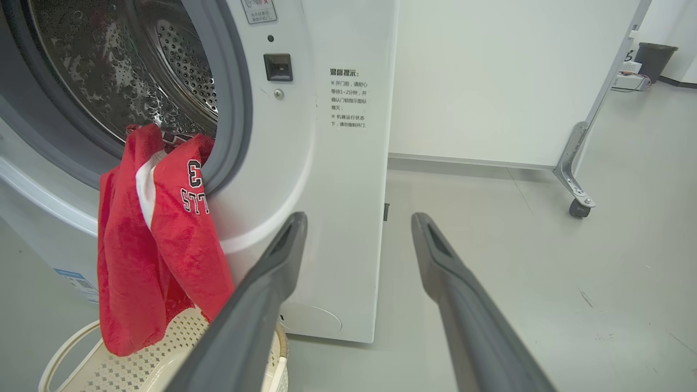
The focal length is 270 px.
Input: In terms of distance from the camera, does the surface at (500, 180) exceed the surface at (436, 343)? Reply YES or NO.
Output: YES.
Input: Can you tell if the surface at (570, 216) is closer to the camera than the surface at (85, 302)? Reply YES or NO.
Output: NO.
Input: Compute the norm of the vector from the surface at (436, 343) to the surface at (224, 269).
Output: 38.7 cm.
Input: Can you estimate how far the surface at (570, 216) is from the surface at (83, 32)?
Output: 118.5 cm.
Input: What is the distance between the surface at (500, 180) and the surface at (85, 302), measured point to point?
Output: 116.3 cm.
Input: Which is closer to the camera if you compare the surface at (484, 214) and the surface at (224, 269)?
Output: The surface at (224, 269).
